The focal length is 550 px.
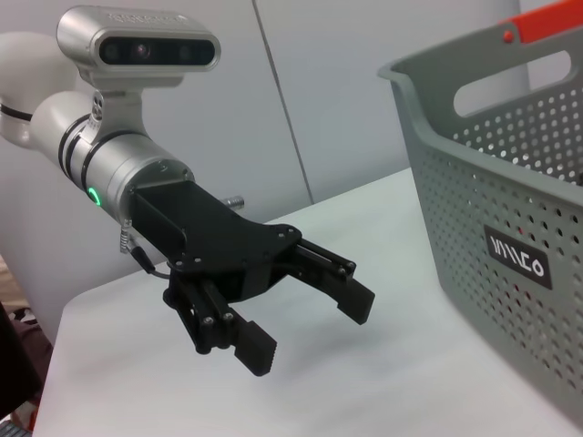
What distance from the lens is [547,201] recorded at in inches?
10.17

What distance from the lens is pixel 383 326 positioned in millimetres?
454

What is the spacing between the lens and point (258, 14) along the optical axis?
663 millimetres

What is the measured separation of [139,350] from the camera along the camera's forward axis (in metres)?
0.53

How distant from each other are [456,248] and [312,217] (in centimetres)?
33.1

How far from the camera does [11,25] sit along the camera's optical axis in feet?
1.96

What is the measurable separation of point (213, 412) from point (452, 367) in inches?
7.09

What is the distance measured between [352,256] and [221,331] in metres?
0.31

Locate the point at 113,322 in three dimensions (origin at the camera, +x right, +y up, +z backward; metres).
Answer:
(-0.199, -0.110, -0.601)

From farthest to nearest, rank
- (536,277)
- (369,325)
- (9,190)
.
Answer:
1. (9,190)
2. (369,325)
3. (536,277)

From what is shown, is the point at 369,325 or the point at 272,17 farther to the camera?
the point at 272,17

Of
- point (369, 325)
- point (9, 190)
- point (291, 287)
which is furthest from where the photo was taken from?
point (9, 190)

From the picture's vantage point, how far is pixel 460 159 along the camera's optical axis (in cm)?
30.9

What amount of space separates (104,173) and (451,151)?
0.726 ft

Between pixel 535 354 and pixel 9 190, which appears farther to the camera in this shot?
pixel 9 190

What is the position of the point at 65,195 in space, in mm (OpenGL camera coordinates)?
(-278, 31, -666)

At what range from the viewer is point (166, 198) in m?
0.35

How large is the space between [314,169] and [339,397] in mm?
405

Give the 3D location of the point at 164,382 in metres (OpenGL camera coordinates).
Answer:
(-0.113, -0.138, -0.474)

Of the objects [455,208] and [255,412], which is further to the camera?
[255,412]

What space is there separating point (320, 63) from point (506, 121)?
30.1 cm

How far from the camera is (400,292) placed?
490 millimetres

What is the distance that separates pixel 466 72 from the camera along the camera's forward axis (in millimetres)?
446
